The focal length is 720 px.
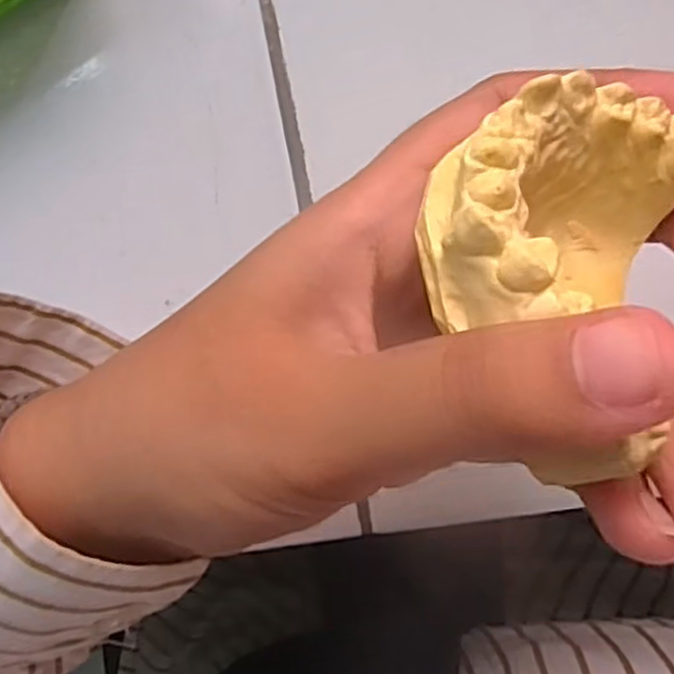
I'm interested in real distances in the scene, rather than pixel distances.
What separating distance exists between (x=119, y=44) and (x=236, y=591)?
303mm

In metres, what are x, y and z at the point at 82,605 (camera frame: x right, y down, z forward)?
(-0.056, 0.056, 0.156)

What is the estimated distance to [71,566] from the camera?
14.5 centimetres

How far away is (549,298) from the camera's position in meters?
0.110

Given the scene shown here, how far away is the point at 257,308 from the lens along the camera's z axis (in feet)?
0.429

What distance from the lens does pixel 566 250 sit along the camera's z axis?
141 mm

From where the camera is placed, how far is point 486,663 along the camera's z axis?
252 millimetres

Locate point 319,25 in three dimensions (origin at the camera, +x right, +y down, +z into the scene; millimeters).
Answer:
(-7, -107, 233)

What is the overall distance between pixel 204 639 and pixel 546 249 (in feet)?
1.198

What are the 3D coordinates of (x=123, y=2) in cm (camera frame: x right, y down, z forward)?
(-7.5, -11.8, 22.7)

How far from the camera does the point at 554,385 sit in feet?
0.329

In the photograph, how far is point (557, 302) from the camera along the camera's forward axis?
11.0cm

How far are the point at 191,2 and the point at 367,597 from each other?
275mm

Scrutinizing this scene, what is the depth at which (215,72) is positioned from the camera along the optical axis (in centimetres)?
23.0

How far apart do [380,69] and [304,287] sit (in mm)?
134

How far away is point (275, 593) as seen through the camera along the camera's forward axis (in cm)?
39.9
